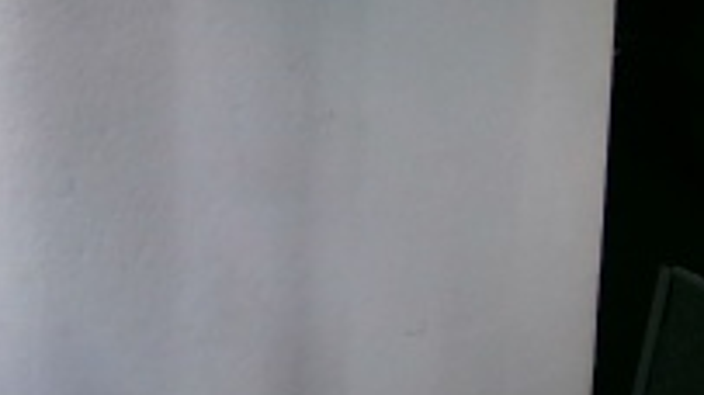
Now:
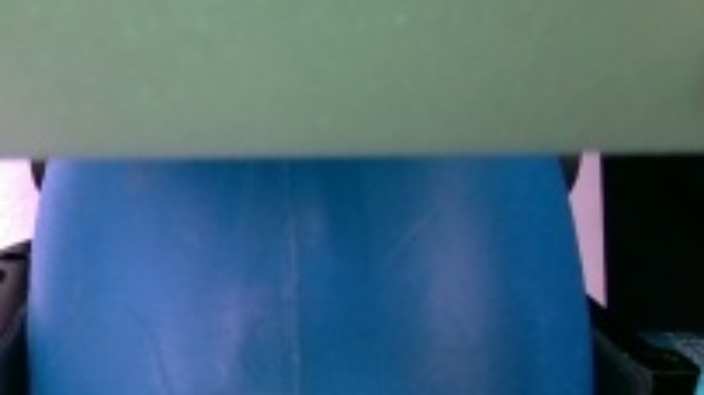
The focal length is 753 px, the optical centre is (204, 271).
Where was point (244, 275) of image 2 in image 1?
out of view
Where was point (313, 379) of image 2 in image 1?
out of view
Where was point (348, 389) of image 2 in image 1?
out of view
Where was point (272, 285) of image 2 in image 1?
out of view
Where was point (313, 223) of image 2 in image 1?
out of view
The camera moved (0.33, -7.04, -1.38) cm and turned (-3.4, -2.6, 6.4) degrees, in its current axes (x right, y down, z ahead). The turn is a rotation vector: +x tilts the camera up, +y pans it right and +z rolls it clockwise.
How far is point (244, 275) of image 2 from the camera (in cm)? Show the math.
Match in image 1: out of view, so can't triangulate
Estimated depth ≈ 7.3 cm
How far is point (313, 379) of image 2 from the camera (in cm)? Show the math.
Match in image 1: out of view, so can't triangulate
Estimated depth ≈ 7.1 cm
